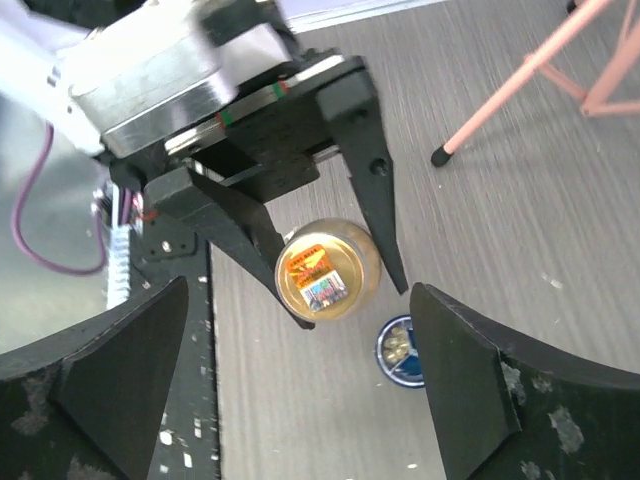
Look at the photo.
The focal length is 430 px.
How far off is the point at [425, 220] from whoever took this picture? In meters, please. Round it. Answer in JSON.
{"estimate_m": 0.51}

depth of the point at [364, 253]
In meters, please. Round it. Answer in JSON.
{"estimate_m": 0.19}

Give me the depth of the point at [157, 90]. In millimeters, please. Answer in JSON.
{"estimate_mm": 116}

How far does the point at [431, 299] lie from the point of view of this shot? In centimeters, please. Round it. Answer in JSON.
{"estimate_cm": 12}

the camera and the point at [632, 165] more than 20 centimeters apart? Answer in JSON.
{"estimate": true}

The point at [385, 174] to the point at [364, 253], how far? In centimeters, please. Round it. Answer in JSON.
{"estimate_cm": 4}

